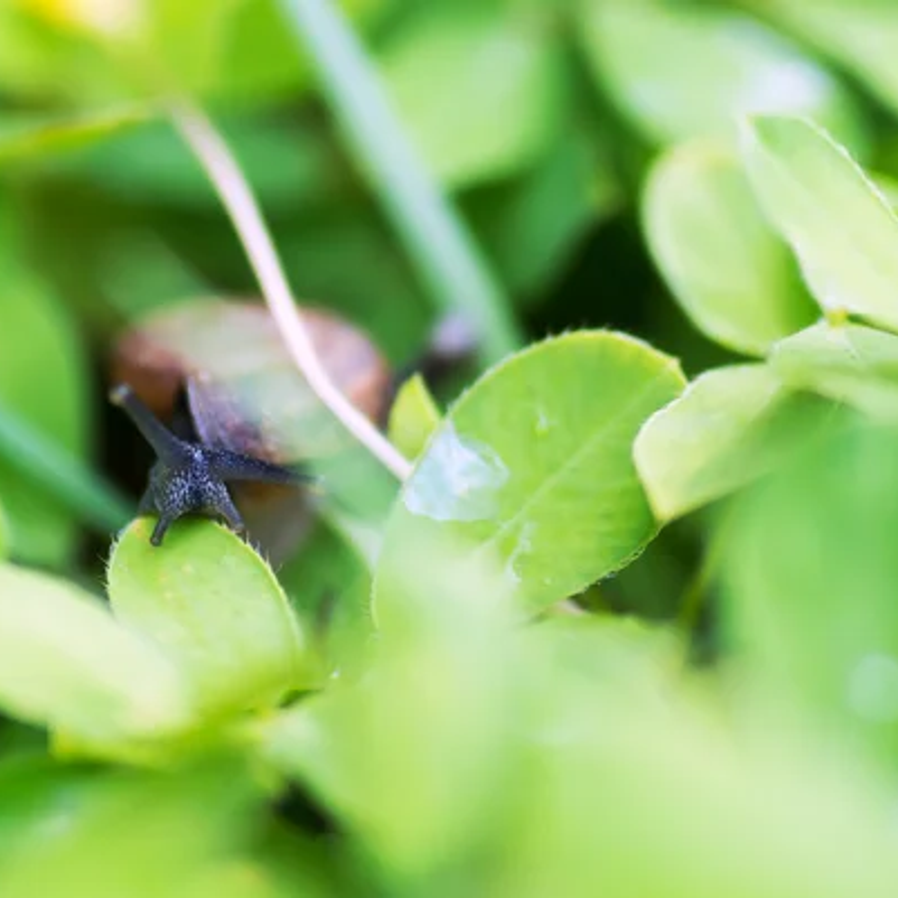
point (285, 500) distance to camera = 13.6 cm
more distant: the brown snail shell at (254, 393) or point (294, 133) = point (294, 133)
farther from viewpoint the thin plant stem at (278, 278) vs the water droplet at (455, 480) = the thin plant stem
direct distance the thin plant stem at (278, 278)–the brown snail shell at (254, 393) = 0.9 cm
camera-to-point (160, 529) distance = 11.3 cm
